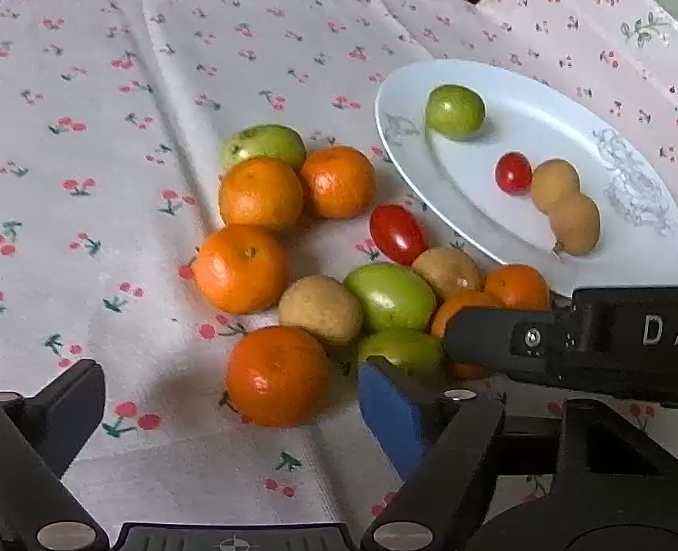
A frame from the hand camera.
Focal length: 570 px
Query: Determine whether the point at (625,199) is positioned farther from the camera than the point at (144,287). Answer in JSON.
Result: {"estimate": true}
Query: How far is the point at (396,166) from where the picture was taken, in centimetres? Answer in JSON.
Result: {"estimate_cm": 26.2}
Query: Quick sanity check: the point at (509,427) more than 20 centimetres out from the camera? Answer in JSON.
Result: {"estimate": false}
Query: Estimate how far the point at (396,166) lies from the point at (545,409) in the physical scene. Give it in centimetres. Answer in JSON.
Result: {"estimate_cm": 12.6}
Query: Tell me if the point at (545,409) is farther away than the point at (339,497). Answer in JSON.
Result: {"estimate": true}
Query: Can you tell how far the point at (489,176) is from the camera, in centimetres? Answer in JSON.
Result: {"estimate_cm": 29.7}
